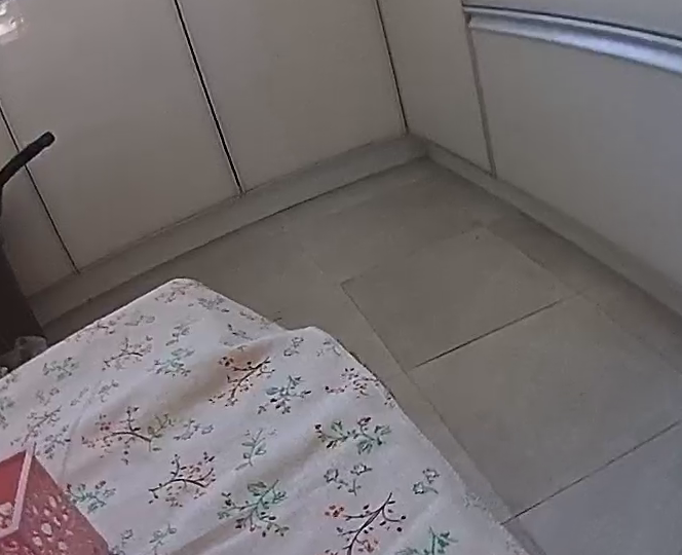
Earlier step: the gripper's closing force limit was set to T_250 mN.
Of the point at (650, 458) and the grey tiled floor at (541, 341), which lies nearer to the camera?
point at (650, 458)
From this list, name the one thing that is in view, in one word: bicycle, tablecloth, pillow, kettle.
Tablecloth
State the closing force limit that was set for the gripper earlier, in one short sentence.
The closing force limit was set to T_250 mN.
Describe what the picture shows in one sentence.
A table covered with a floral-patterned cloth, with part of a perforated red container at its edge, stands on a grey tiled floor near pale cabinets.
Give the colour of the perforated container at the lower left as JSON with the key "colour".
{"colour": "red"}
